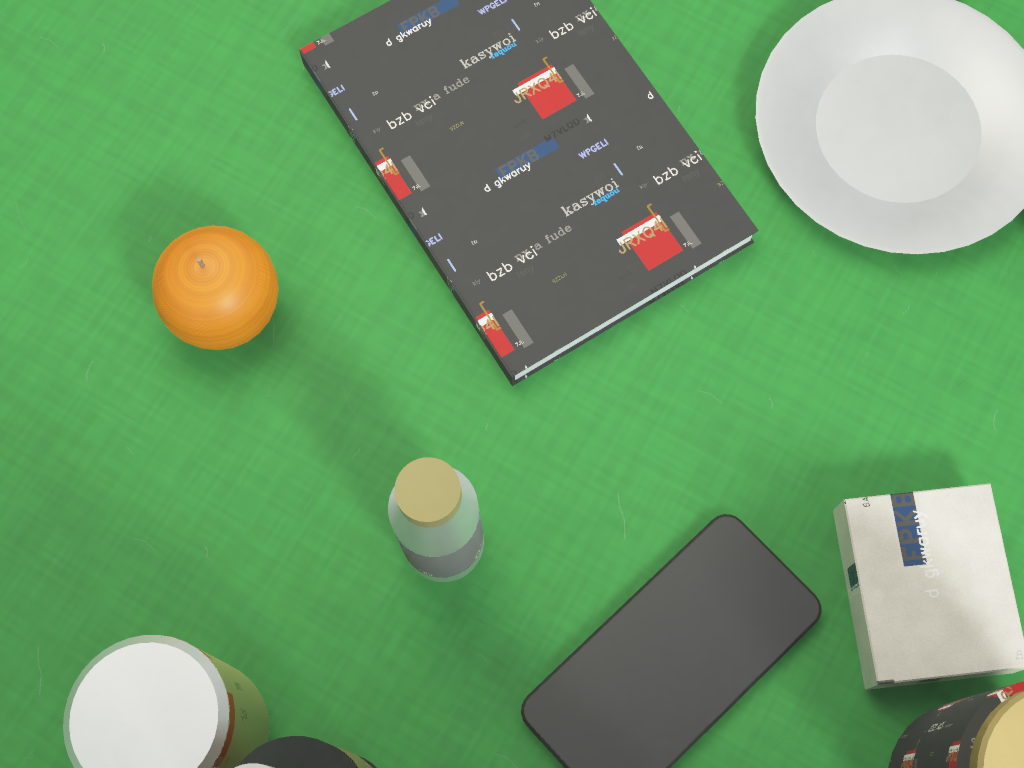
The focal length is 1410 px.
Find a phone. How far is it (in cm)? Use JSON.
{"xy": [674, 654], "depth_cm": 73.0}
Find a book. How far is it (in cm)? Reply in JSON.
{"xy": [528, 165], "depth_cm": 80.4}
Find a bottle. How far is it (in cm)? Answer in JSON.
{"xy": [436, 520], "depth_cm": 63.4}
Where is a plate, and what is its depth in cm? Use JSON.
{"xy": [897, 122], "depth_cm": 82.4}
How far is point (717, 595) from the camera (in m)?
0.739
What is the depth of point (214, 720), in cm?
62.3
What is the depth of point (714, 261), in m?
0.802
